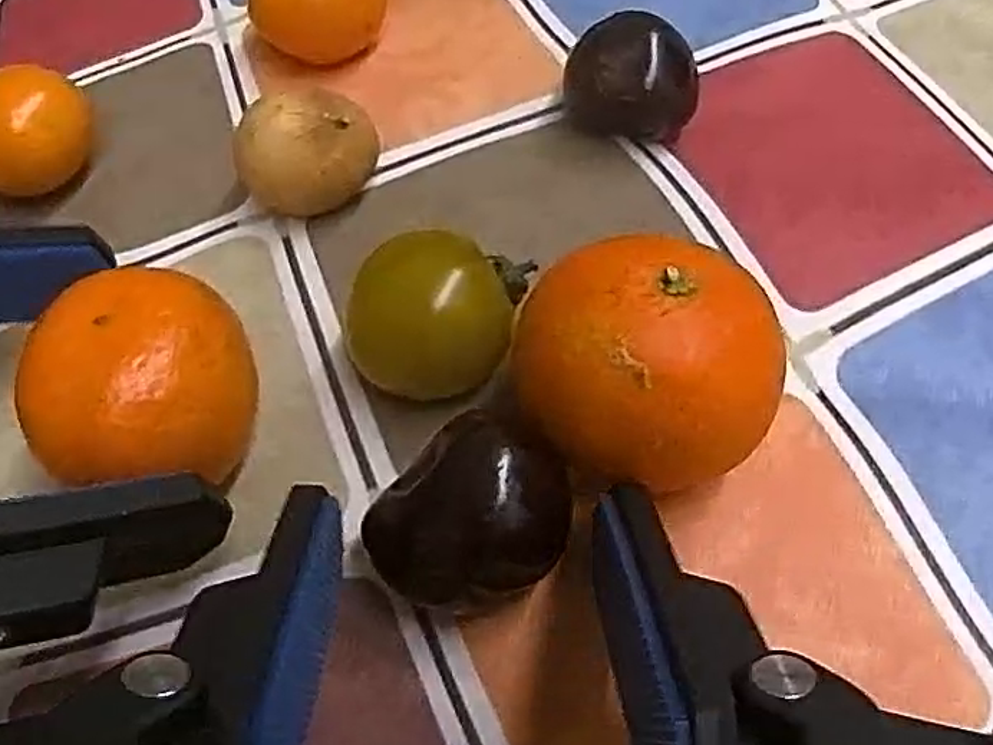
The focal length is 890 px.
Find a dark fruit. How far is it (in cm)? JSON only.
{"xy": [472, 527], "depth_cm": 11.3}
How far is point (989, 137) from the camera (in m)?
0.18
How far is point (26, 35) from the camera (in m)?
0.24
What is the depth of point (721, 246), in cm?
16.5
